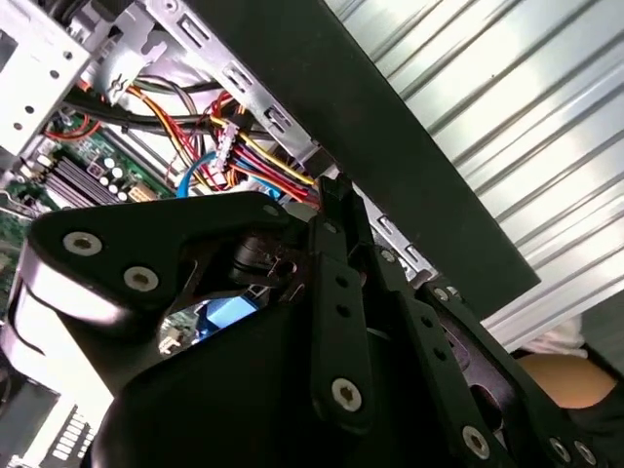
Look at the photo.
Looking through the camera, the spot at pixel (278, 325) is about 0.08 m away.
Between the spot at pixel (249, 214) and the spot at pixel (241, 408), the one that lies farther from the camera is the spot at pixel (249, 214).
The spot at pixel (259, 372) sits 0.07 m from the camera.
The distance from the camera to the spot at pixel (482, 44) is 0.30 m.
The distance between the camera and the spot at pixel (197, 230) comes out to 0.09 m.
